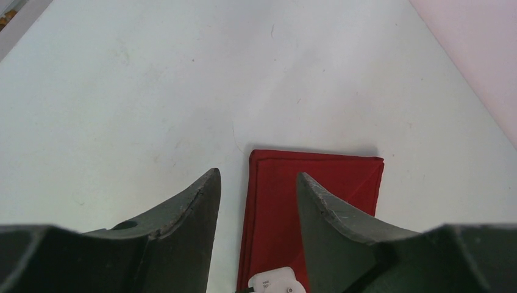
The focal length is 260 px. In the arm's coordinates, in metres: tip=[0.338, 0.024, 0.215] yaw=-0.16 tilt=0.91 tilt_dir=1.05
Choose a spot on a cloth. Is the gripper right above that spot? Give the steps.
Cloth: at (349, 174)
Where the gripper would land: (192, 154)
Error right in the image ≈ 0.249 m
Error up in the image ≈ -0.040 m
Image right, in the arm's axes = (cos(yaw), sin(yaw)) = (cos(-0.16), sin(-0.16)) = (0.987, -0.159)
Image up, in the arm's axes = (-sin(yaw), cos(yaw)) = (0.159, 0.987)
Move = error right × image right + error up × image up = 0.249 × (0.987, -0.159) + (-0.040) × (0.159, 0.987) = (0.239, -0.079) m
Target = tip + move = (0.338, 0.024) + (0.239, -0.079) = (0.577, -0.055) m
Distance to move = √(0.239² + (-0.079)²) = 0.252 m
Lined up (within 0.02 m)? 0.252 ≥ 0.02, so no
